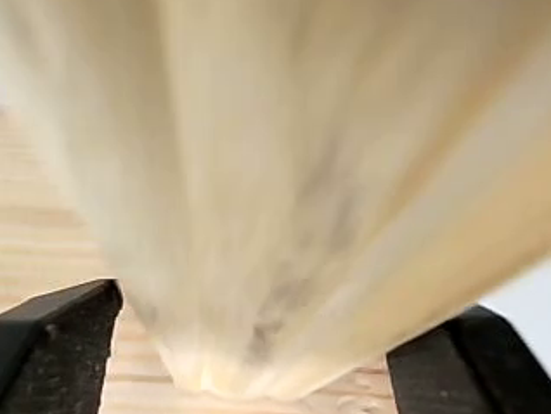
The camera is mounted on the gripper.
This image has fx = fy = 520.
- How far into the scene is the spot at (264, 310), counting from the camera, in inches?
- 3.0 inches
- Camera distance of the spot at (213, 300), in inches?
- 3.1 inches
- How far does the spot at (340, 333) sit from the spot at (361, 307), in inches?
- 0.3 inches
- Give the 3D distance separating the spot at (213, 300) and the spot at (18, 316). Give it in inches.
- 1.1 inches
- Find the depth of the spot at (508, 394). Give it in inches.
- 2.4 inches
